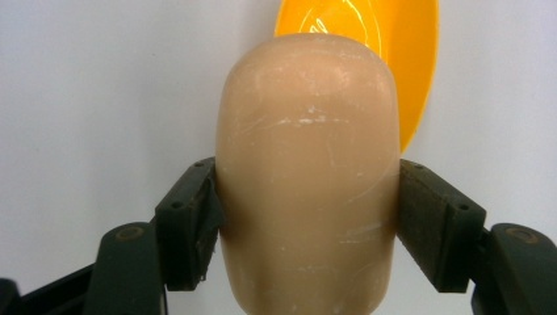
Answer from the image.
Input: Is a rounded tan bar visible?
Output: Yes.
